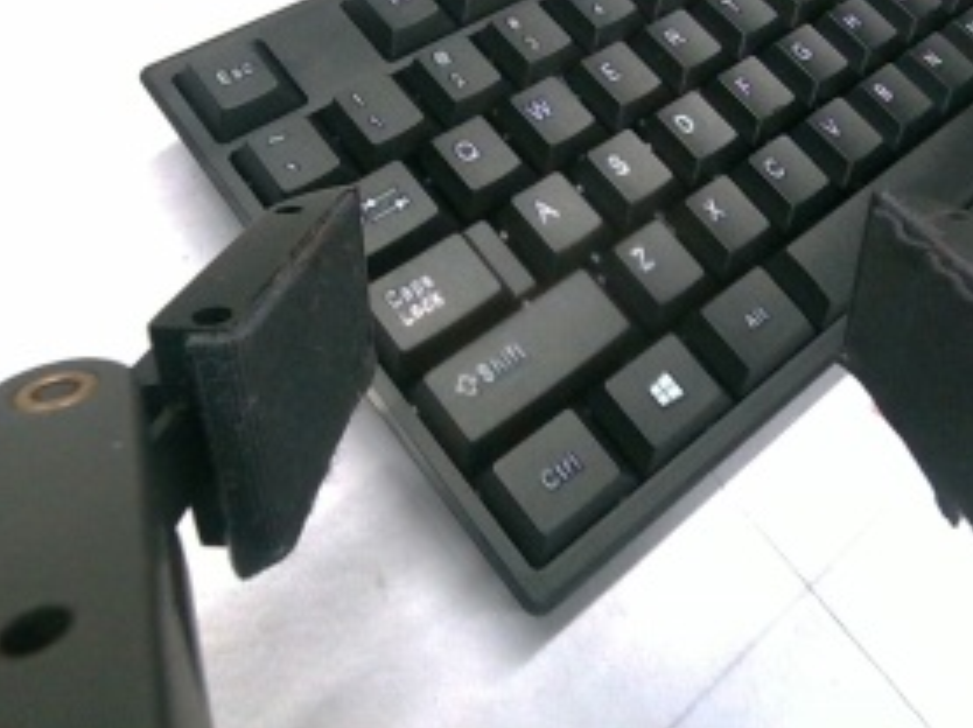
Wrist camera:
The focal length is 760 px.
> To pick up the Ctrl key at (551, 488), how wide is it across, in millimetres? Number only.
20
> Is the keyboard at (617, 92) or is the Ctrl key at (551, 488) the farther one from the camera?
keyboard
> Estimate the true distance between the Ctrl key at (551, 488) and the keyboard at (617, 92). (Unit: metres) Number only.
0.082
